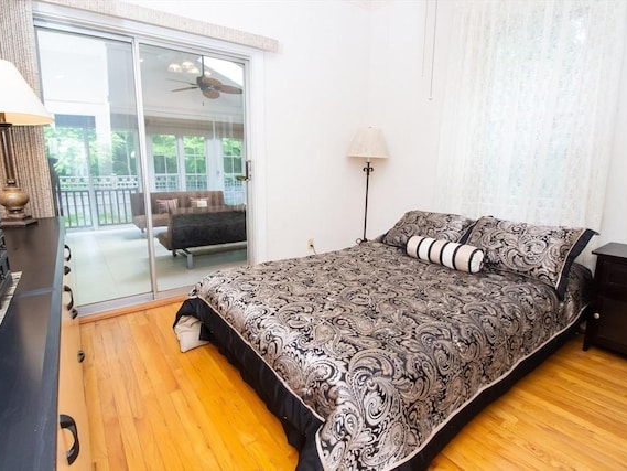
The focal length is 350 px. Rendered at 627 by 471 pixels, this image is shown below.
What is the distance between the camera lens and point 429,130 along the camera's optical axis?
341 centimetres

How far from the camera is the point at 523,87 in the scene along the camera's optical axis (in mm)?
2673

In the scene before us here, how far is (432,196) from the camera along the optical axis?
345 centimetres

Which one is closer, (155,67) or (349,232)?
(155,67)

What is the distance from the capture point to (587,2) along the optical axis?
2.37 m

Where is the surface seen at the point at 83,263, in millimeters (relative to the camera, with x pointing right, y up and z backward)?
(-1845, -221, -2758)

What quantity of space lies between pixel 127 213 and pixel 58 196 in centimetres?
47

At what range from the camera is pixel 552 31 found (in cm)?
251

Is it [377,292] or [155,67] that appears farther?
[155,67]

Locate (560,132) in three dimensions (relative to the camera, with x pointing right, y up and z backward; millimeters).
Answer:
(1760, 731, -2532)

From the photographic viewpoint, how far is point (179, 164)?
2.98m

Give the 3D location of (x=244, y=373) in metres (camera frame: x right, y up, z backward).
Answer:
(-0.38, -0.76, -1.92)

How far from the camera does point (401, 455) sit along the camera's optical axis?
1.22 m

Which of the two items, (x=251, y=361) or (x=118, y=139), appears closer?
(x=251, y=361)

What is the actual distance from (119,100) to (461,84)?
281 cm

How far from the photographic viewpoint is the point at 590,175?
7.94 feet

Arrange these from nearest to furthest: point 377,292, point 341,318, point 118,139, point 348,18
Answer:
point 341,318
point 377,292
point 118,139
point 348,18

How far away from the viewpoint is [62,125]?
2474 millimetres

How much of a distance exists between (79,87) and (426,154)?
299 cm

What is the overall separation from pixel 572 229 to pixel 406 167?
1.70 meters

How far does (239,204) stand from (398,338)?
235 cm

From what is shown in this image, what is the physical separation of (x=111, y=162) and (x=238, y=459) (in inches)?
90.9

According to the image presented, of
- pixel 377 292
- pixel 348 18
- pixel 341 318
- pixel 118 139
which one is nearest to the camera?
pixel 341 318
